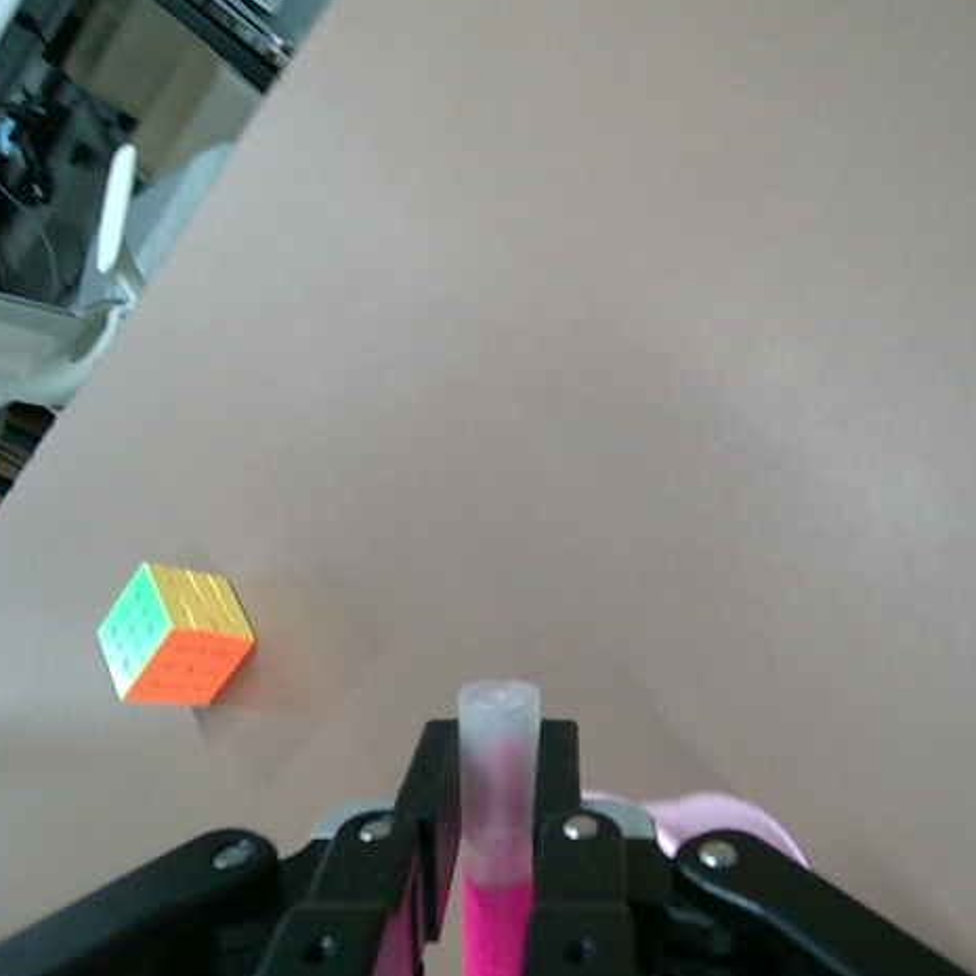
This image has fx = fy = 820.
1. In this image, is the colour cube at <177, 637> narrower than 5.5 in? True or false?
true
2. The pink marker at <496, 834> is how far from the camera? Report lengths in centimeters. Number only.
14.6
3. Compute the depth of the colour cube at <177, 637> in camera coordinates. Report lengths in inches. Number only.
18.6
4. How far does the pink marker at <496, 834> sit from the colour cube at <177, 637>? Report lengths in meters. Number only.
0.388
